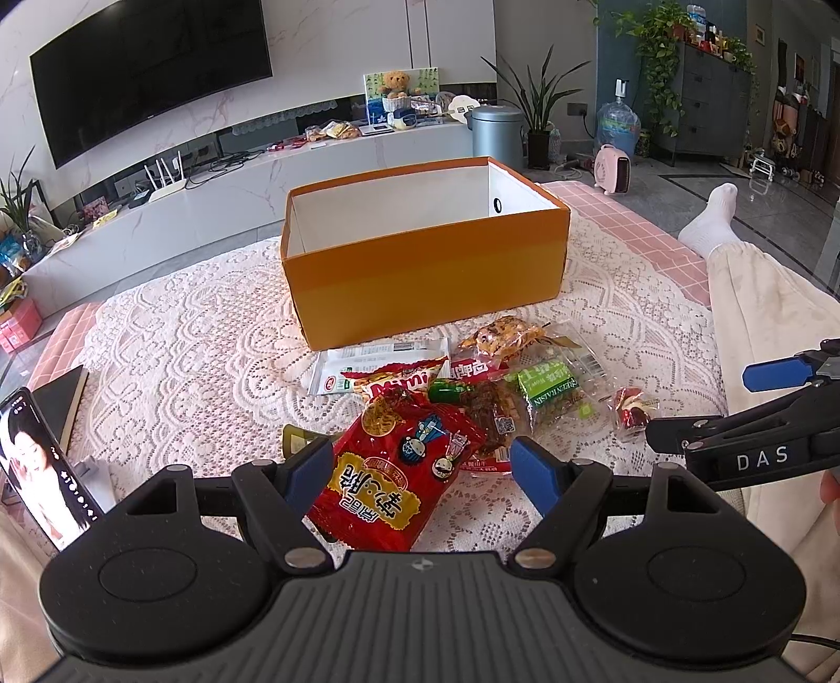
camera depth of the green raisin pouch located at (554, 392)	30 centimetres
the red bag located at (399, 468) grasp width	8 centimetres
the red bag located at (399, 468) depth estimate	25 centimetres
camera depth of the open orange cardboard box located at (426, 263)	37 centimetres
